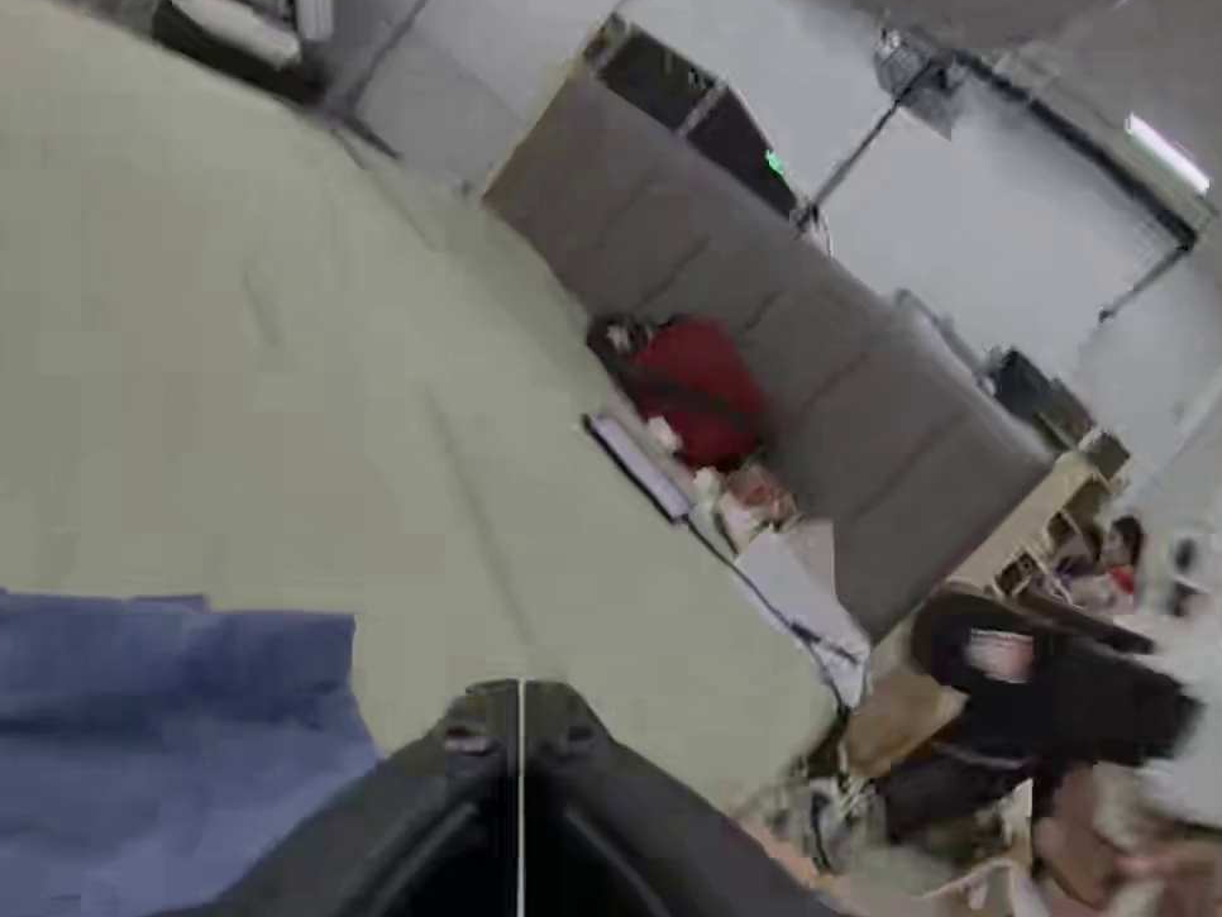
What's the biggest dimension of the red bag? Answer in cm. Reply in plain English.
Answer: I'd say 23.5 cm.
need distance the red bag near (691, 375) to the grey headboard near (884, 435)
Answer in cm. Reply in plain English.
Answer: The distance is about 29.9 cm.
